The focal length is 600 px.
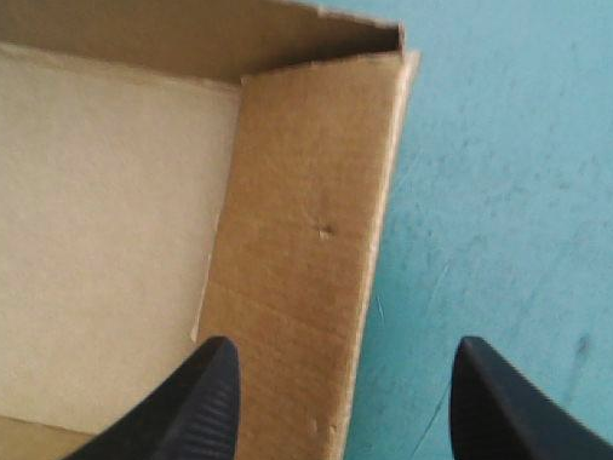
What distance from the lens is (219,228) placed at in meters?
0.281

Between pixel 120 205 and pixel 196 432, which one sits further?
pixel 120 205

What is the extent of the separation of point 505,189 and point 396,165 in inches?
2.07

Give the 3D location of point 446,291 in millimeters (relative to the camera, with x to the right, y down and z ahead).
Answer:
(66, 29, 278)

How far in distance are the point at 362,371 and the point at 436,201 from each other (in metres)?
0.087

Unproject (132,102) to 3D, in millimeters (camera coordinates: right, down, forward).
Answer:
(-82, -61, 289)

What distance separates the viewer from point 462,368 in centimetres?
10.9

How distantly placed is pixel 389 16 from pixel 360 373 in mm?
172

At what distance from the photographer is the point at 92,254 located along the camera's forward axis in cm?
28.8

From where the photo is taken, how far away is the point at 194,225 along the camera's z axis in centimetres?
28.5

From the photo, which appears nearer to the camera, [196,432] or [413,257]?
[196,432]

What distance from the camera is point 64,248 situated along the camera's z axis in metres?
0.288

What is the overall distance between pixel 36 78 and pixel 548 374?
0.276 meters

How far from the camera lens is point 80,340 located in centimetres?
28.7

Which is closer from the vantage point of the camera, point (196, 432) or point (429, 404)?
point (196, 432)

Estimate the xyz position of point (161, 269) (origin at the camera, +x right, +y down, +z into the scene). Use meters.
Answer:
(-0.068, 0.018, 0.286)

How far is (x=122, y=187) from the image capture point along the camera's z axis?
28.8 centimetres

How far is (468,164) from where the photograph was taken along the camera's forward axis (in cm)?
28.1

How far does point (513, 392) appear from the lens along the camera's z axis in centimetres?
9.4

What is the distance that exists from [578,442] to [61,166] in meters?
0.265

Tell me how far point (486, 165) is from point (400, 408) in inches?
4.76
